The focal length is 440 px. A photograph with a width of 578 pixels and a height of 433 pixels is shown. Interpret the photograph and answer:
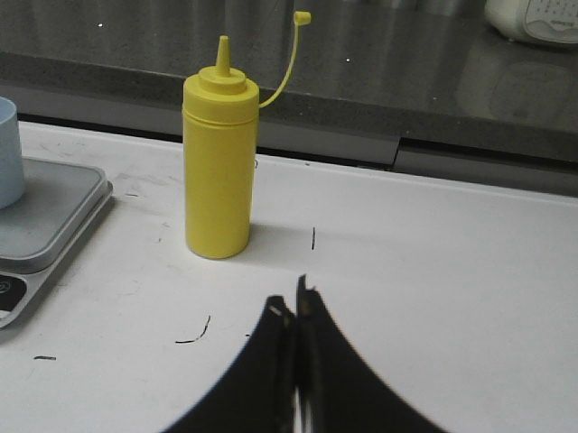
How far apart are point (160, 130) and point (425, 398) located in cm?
46.5

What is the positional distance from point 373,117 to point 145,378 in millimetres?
404

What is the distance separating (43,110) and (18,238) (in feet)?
0.993

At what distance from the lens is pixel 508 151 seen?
0.581 metres

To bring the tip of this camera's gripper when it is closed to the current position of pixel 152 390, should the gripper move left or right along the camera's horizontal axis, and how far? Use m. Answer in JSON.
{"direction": "left", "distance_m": 0.098}

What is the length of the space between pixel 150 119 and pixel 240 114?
0.296 m

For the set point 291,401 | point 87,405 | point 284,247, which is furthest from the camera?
point 284,247

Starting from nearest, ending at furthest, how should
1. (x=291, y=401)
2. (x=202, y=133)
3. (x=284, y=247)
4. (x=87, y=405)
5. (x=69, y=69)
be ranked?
1. (x=291, y=401)
2. (x=87, y=405)
3. (x=202, y=133)
4. (x=284, y=247)
5. (x=69, y=69)

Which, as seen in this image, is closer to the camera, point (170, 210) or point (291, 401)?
point (291, 401)

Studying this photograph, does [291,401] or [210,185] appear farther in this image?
[210,185]

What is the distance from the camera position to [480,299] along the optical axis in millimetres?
431

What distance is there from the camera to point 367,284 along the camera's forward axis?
0.430 metres

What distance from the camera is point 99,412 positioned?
0.983 ft

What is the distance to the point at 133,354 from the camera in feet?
1.111

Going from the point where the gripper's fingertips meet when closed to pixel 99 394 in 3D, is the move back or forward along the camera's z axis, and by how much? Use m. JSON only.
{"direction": "forward", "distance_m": 0.193}

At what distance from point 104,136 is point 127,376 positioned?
377mm

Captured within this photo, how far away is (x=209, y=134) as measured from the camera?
1.166 ft

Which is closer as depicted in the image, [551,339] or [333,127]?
[551,339]

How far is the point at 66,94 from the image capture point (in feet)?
1.938

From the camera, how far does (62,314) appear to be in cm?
36.1

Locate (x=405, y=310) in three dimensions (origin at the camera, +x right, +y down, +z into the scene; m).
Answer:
(0.109, 0.096, 0.407)

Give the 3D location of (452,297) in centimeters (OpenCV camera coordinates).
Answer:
(16.0, 8.8, 42.9)

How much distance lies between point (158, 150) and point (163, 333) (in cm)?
30.3

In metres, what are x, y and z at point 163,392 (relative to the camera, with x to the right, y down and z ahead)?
(-0.087, 0.132, 0.316)

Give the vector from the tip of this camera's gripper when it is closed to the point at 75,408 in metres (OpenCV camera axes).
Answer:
(-0.144, 0.103, 0.183)

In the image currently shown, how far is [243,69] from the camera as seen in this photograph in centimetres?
60.3

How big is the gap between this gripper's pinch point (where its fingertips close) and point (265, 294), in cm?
29.4
